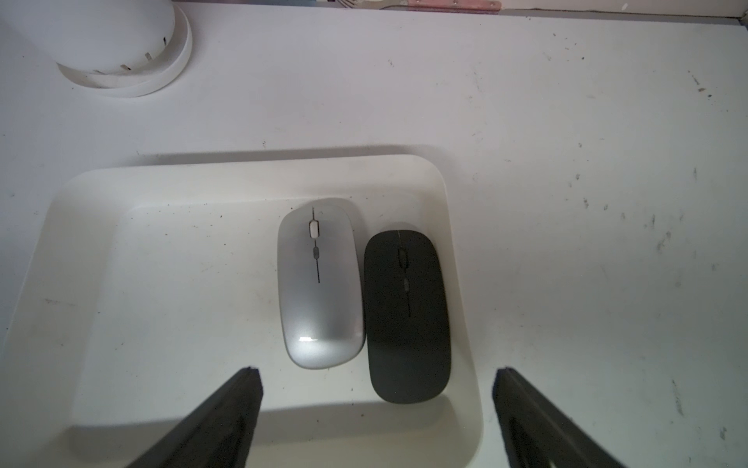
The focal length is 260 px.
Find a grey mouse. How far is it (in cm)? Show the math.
Pixel: (318, 262)
Edge pixels: (279, 289), (360, 282)
Apparent size = sqrt((360 - 279)^2 + (289 - 282)^2) = 81 px
Real size: about 5.6 cm
Depth = focal length * real size / apparent size = 260 * 5.6 / 81 = 18.0 cm
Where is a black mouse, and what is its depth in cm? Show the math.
Pixel: (406, 317)
Edge pixels: (364, 320), (447, 312)
Apparent size = sqrt((447 - 364)^2 + (320 - 312)^2) = 83 px
Real size: about 5.7 cm
Depth = focal length * real size / apparent size = 260 * 5.7 / 83 = 17.9 cm
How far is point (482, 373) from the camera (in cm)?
19.3
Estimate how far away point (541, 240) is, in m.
0.227
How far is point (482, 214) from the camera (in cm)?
23.1
